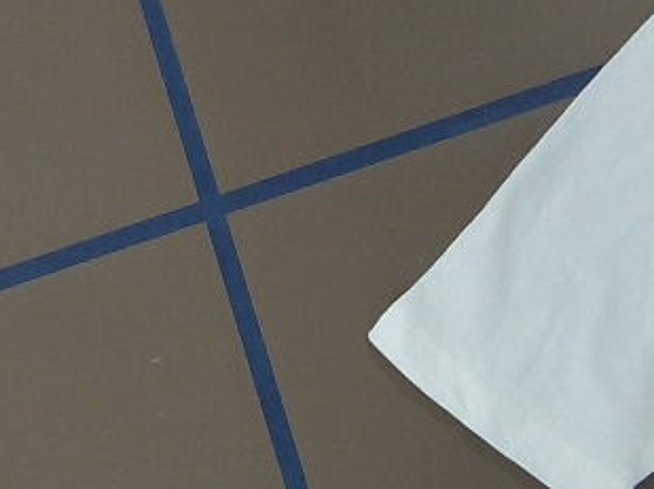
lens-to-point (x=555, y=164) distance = 45.0 centimetres.
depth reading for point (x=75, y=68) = 48.0 centimetres.
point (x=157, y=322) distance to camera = 45.7 centimetres.
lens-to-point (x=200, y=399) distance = 44.9 centimetres.
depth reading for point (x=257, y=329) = 45.2 centimetres.
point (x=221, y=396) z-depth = 44.8 centimetres.
